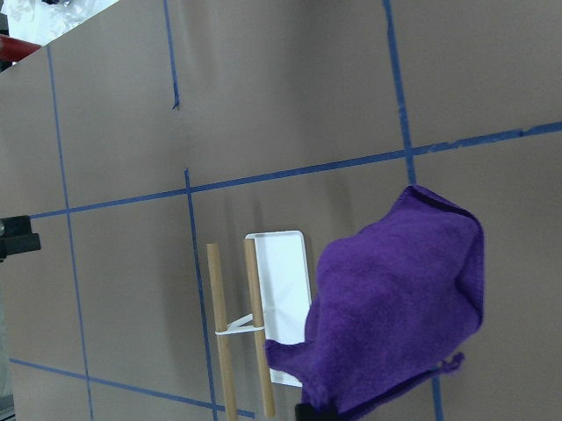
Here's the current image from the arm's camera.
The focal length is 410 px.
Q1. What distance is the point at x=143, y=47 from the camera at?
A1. 792 mm

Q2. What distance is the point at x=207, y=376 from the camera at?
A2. 753 mm

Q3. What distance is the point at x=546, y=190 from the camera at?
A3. 450 mm

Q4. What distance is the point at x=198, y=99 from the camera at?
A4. 724 mm

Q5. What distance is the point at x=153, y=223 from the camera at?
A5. 809 mm

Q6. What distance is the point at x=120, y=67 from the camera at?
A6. 832 mm

